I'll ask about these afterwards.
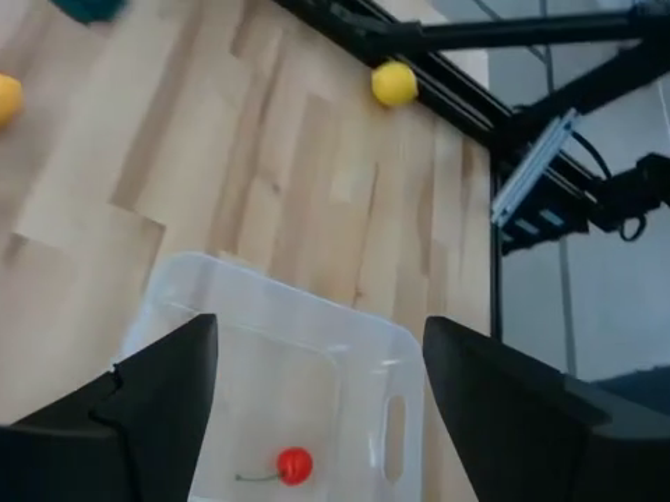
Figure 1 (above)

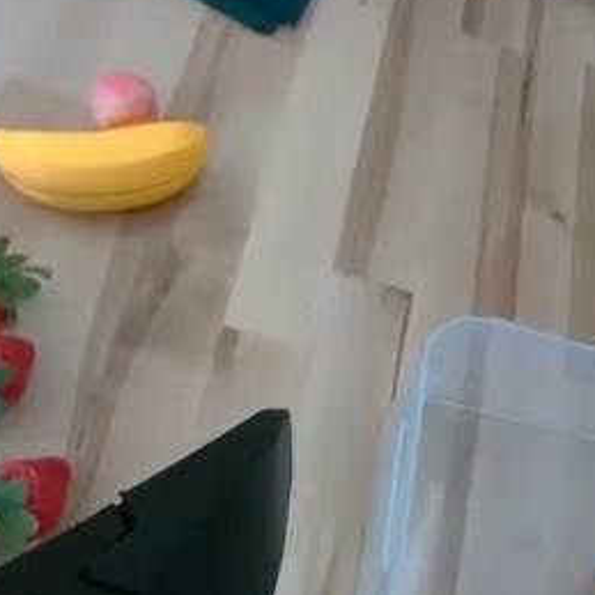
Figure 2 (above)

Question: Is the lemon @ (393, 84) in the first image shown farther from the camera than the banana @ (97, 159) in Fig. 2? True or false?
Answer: true

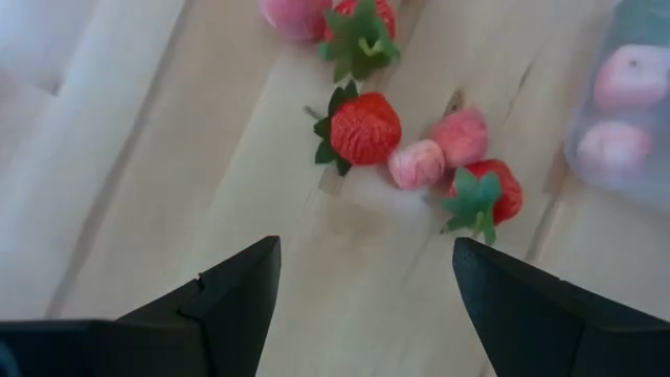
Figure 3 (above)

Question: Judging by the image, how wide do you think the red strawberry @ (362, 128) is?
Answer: 3 centimeters

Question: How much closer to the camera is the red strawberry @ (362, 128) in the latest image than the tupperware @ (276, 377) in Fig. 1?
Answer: 20 centimeters

